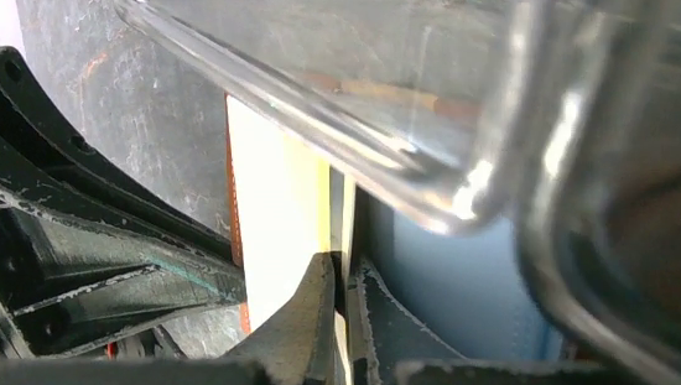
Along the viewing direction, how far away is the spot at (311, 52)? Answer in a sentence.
Looking through the camera, the spot at (311, 52) is about 6.6 inches away.

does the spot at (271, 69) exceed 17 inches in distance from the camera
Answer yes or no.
no

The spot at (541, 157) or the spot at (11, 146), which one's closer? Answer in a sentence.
Looking at the spot at (11, 146) and the spot at (541, 157), the camera sits closer to the spot at (541, 157).

